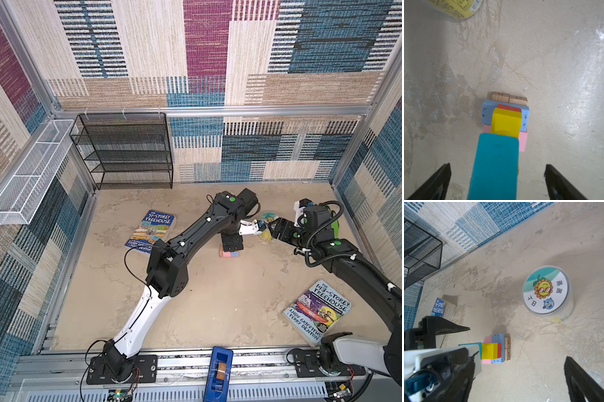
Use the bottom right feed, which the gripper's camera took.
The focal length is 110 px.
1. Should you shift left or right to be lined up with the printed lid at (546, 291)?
right
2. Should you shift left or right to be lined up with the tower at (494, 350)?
left
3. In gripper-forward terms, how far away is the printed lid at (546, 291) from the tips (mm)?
107
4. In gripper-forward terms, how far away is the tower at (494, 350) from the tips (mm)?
110
